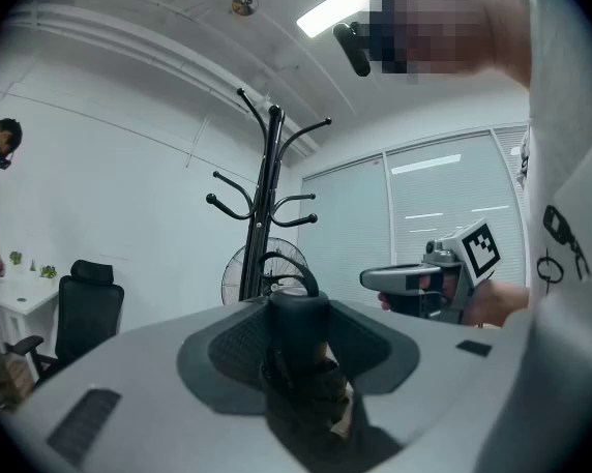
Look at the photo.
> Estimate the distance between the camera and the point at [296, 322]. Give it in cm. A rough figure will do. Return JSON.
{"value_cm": 9}
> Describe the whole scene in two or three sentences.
A wide-angle view from a gripper looks up into a white-walled room with pipes along the ceiling and a lit ceiling light. A black coat stand rises in the middle in front of a large fan, with a desk and office chair to the left and large windows with blinds to the right. Someone on the right, their face blurred out, holds a grey device with a black-and-white square marker, and part of another person's head shows at the left edge.
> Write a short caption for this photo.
Gripper's view of an office with a coat stand
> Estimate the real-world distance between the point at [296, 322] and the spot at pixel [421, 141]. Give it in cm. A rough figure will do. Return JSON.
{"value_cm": 181}
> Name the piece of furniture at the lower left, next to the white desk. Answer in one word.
Chair
